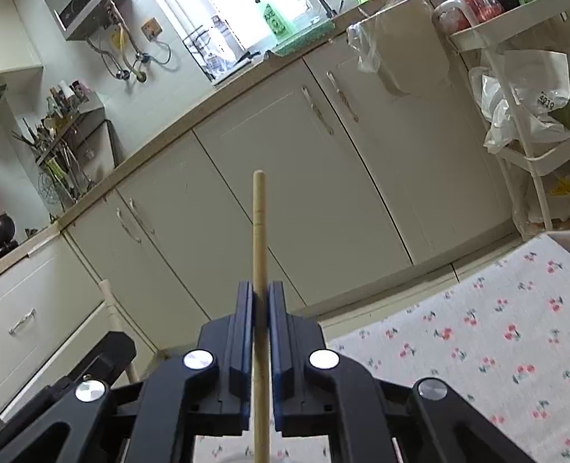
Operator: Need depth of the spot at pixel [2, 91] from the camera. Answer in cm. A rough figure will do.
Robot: It's about 122 cm away.
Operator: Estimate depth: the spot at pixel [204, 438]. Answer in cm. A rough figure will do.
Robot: 32 cm, roughly.
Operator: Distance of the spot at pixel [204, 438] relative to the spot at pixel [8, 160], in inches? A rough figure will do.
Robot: Around 79 in, point to point.
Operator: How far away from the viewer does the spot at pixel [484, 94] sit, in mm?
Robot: Its depth is about 601 mm.
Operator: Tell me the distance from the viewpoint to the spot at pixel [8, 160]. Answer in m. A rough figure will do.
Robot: 1.49 m from the camera.
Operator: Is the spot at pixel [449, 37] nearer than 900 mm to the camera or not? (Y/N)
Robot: Y
